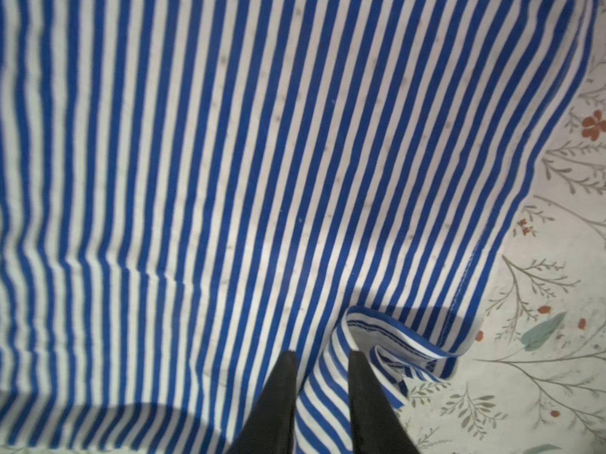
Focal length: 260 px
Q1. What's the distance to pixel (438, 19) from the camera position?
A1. 0.108 m

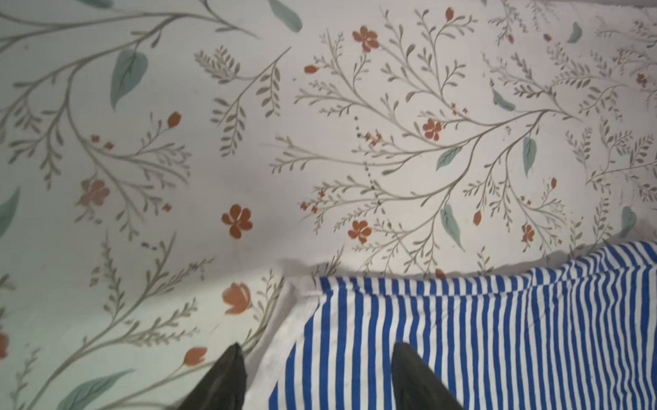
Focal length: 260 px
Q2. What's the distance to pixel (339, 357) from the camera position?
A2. 0.148 m

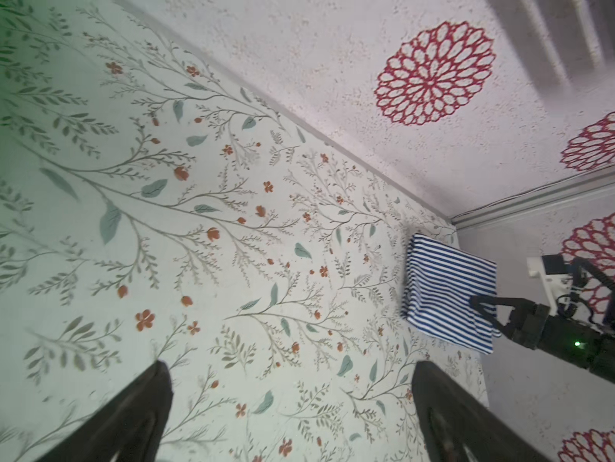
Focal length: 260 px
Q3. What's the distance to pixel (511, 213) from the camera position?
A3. 0.711 m

